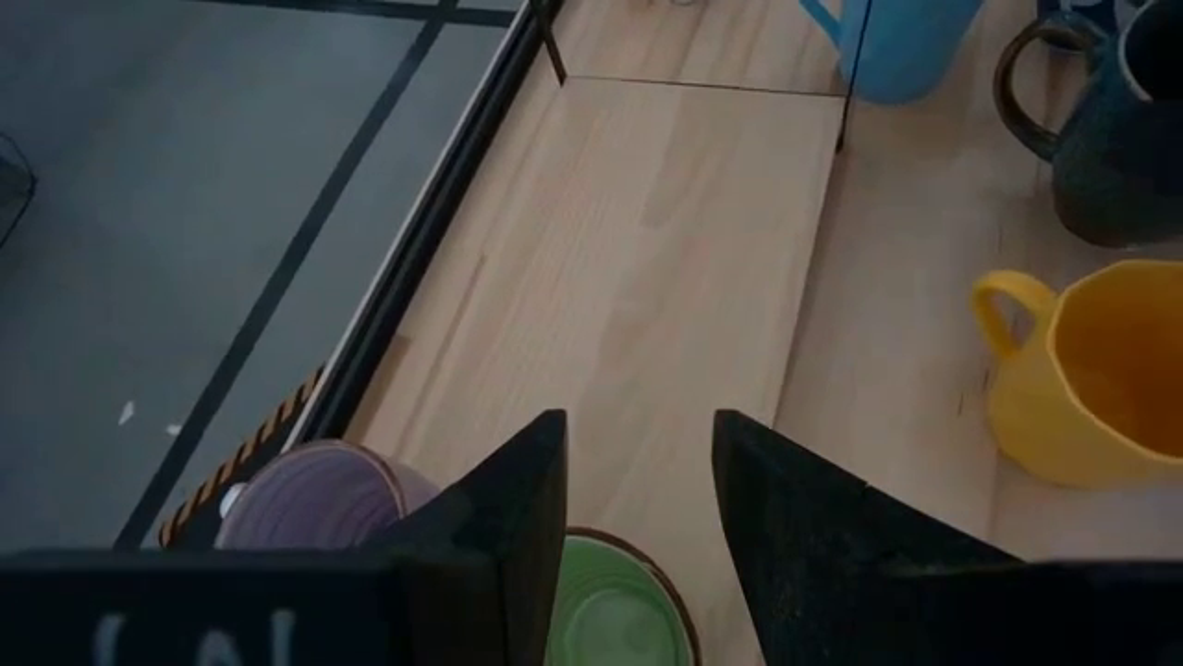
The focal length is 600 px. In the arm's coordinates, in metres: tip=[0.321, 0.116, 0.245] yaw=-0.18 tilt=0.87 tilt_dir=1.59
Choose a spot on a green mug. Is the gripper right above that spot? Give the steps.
Green mug: pixel (620, 611)
Spot straight below the gripper: (715, 578)
Error right in the image ≈ -0.043 m
Error up in the image ≈ -0.014 m
Image right, in the arm's axes = (cos(yaw), sin(yaw)) = (cos(-0.18), sin(-0.18)) = (0.984, -0.179)
Image up, in the arm's axes = (-sin(yaw), cos(yaw)) = (0.179, 0.984)
Move = error right × image right + error up × image up = -0.043 × (0.984, -0.179) + (-0.014) × (0.179, 0.984) = (-0.045, -0.006) m
New position = tip + move = (0.321, 0.116) + (-0.045, -0.006) = (0.276, 0.110) m
Distance to move = √((-0.045)² + (-0.006)²) = 0.045 m
Lined up (within 0.02 m)? 0.045 ≥ 0.02, so no
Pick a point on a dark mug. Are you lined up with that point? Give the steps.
Dark mug: pixel (1128, 128)
Spot straight below the gripper: (715, 578)
Error right in the image ≈ 0.211 m
Error up in the image ≈ 0.183 m
Image right, in the arm's axes = (cos(yaw), sin(yaw)) = (cos(-0.18), sin(-0.18)) = (0.984, -0.179)
Image up, in the arm's axes = (-sin(yaw), cos(yaw)) = (0.179, 0.984)
Move = error right × image right + error up × image up = 0.211 × (0.984, -0.179) + 0.183 × (0.179, 0.984) = (0.240, 0.142) m
New position = tip + move = (0.321, 0.116) + (0.240, 0.142) = (0.561, 0.258) m
Distance to move = √(0.240² + 0.142²) = 0.279 m
Lined up (within 0.02 m)? 0.279 ≥ 0.02, so no
